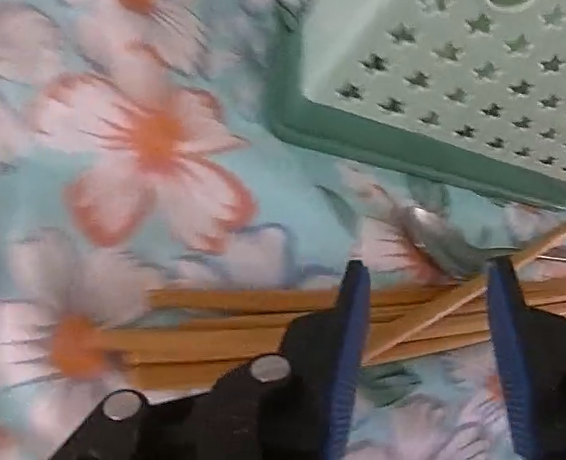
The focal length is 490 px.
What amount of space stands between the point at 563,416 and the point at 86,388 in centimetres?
10.9

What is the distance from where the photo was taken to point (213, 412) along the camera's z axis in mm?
78

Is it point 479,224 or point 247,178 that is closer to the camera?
point 247,178

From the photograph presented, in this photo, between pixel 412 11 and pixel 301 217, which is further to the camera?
pixel 301 217

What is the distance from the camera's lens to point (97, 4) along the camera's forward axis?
0.15m

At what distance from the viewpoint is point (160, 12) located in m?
0.16

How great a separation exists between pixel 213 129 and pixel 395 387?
103mm

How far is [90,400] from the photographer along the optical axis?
11.8cm

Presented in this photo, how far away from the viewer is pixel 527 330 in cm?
8.5

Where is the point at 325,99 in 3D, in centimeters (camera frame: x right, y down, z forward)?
(1.5, -4.7, 17.4)

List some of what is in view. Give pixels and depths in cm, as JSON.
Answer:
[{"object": "metal spoon", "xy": [442, 241], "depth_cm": 18.9}]

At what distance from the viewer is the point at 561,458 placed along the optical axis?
59 mm

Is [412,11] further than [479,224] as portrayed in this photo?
No

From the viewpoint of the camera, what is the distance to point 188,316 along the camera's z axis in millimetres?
139

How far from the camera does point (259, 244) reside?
0.16 m

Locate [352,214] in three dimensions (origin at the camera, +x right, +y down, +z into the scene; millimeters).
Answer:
(25, -5, 174)

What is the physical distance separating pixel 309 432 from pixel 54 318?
78 mm

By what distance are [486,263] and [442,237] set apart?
0.03 metres
